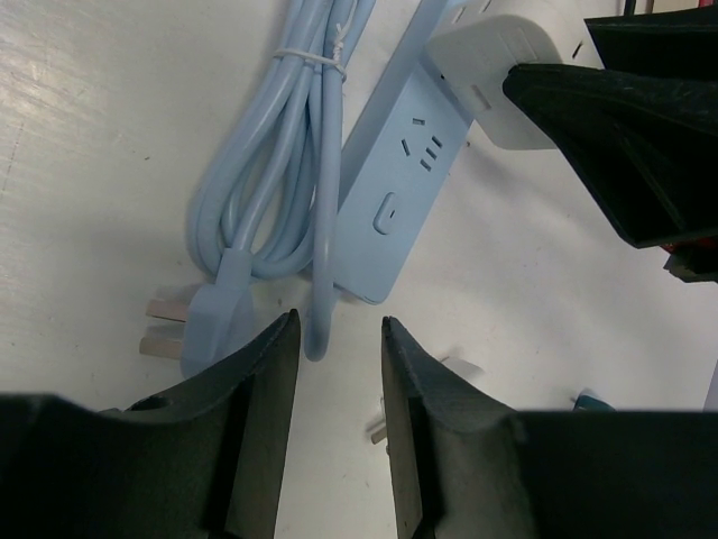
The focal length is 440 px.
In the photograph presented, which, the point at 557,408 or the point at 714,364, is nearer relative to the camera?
the point at 557,408

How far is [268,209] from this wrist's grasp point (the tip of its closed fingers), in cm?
6.3

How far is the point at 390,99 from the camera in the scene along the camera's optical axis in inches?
7.41

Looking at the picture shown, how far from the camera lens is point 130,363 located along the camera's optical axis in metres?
0.17

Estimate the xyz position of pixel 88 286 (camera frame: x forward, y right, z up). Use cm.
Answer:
(15.3, -9.4, -0.5)

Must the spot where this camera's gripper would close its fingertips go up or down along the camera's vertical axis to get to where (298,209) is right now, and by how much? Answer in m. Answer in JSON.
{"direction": "up", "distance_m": 0.043}

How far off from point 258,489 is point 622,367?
1.447 ft

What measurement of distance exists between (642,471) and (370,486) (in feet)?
0.80

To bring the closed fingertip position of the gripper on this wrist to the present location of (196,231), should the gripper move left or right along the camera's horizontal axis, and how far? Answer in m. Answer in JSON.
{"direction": "left", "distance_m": 0.053}

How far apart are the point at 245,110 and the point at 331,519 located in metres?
0.21

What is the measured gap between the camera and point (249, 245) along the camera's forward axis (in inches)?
6.41

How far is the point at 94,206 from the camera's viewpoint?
0.492 feet

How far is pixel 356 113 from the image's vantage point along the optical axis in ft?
0.67

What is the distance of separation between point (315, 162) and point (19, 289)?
0.11 metres

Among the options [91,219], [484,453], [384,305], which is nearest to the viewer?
[484,453]

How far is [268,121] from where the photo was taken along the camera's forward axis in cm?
15.8

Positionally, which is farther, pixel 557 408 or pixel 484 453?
pixel 557 408

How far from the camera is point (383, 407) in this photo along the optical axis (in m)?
0.24

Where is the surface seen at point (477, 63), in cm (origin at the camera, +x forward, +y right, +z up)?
(16.3, 4.5, 7.8)

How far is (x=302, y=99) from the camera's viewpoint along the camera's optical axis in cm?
16.4

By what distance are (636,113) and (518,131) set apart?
5.5cm

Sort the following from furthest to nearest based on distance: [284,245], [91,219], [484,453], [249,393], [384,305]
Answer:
1. [384,305]
2. [284,245]
3. [91,219]
4. [249,393]
5. [484,453]

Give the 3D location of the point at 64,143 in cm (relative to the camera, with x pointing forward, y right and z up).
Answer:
(14.2, -9.6, 4.2)

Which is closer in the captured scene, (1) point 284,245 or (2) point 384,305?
(1) point 284,245

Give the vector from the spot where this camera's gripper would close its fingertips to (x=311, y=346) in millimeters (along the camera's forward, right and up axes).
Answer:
(20, -12, -11)

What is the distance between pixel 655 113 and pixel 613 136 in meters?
0.02

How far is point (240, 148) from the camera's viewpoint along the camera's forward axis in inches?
6.12
